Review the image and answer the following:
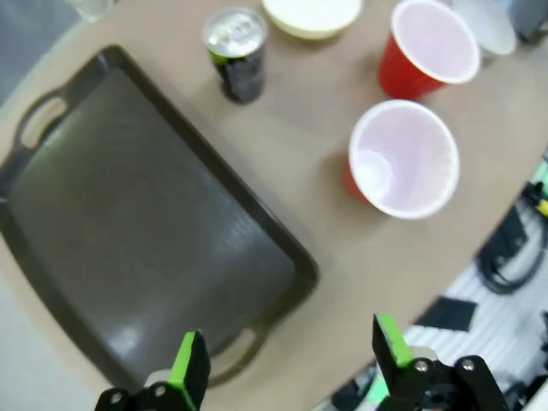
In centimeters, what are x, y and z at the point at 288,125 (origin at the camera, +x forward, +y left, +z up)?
(32.8, -2.4, 9.4)

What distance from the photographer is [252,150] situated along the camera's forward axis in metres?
0.326

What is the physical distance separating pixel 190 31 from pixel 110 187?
0.656 ft

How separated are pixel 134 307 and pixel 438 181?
33.0 centimetres

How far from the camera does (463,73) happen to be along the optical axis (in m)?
0.206

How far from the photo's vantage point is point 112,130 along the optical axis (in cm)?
31.2

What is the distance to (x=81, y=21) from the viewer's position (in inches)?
11.90

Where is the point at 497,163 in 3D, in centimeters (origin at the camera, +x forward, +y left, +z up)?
(33.0, -30.7, 6.4)

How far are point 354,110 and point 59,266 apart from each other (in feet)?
1.259

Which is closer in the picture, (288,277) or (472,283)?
(288,277)

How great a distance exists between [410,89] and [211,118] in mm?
206

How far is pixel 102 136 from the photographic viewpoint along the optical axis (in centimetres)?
31.1

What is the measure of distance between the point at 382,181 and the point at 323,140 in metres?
0.077

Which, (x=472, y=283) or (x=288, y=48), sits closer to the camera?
(x=288, y=48)

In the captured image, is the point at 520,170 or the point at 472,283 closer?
the point at 520,170

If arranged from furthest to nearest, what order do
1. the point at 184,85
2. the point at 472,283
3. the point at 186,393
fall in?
the point at 472,283
the point at 184,85
the point at 186,393

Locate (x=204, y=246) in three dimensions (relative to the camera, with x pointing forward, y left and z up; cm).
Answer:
(32.4, 6.7, -3.6)

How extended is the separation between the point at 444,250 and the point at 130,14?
48.6 centimetres

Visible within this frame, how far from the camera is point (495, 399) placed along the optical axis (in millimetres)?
64

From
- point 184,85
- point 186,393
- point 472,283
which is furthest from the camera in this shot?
point 472,283

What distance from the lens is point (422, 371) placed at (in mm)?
82

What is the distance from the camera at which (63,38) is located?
0.301 meters

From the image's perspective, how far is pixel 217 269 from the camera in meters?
0.326
